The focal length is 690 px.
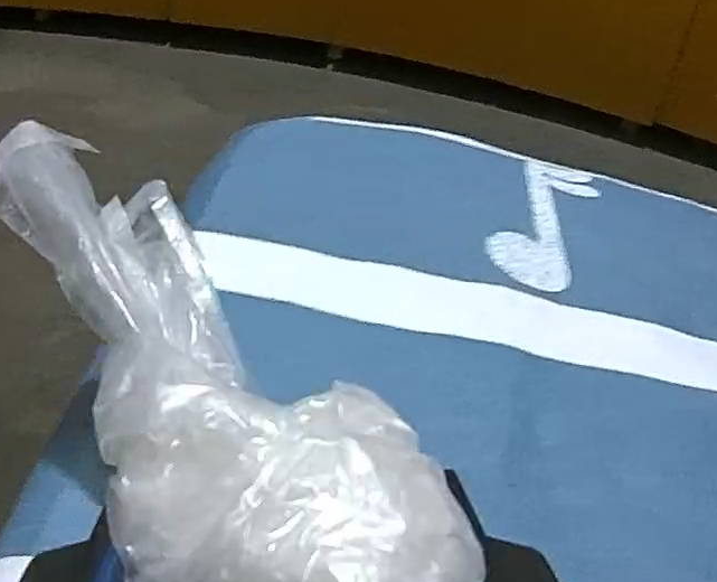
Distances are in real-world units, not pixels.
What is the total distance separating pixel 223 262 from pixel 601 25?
53.35 inches

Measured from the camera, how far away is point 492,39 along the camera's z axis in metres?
1.395

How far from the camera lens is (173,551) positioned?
0.088 m

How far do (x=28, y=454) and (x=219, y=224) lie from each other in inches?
24.06

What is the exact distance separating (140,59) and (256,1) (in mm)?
299

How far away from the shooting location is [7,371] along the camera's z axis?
0.796 meters

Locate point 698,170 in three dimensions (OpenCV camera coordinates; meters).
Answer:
(0.815, -0.291, 1.482)

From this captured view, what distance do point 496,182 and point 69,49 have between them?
147.2cm

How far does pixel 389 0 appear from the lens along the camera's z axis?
4.490ft

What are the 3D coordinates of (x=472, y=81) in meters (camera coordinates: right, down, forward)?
(0.267, -0.480, 1.513)

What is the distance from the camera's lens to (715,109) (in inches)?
54.98

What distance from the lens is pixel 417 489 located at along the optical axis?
0.302 feet

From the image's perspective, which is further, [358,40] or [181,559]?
[358,40]

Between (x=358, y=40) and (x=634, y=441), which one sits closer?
(x=634, y=441)

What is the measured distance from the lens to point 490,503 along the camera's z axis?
0.177 metres

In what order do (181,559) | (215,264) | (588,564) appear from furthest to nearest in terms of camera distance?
(215,264) → (588,564) → (181,559)

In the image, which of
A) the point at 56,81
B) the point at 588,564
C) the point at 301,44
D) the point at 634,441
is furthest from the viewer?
the point at 301,44

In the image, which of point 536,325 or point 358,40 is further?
point 358,40

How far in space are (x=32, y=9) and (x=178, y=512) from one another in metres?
1.795

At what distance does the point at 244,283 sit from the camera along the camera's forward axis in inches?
8.87

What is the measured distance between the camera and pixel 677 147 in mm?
1528

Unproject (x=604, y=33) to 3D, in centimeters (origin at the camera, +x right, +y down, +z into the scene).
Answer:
(53.5, -55.2, 133.6)

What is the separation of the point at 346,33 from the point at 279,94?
0.208 m
